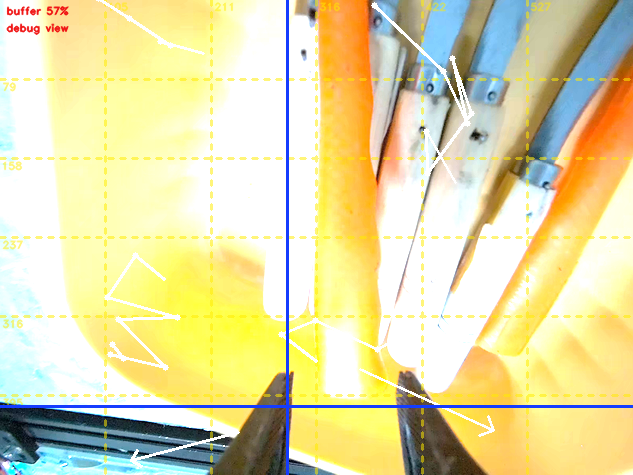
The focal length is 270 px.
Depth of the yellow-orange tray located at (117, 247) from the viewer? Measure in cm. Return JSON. {"value_cm": 10.6}
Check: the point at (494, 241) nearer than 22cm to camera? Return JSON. {"value": true}
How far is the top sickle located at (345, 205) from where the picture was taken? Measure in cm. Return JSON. {"value_cm": 9.6}
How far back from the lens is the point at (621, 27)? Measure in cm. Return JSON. {"value_cm": 8.5}
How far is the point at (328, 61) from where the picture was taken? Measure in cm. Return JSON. {"value_cm": 8.8}
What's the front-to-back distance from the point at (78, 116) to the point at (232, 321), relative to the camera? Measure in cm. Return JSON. {"value_cm": 8.9}
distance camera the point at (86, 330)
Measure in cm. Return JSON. {"value_cm": 11.0}
